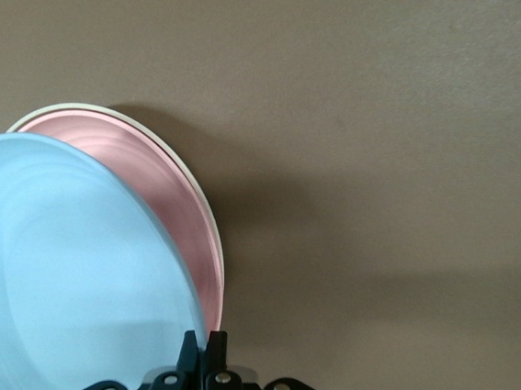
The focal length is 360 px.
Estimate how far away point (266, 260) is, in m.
0.222
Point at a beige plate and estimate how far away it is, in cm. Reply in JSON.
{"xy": [199, 192], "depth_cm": 21.8}
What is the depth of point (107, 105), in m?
0.230
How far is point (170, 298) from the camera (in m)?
0.190
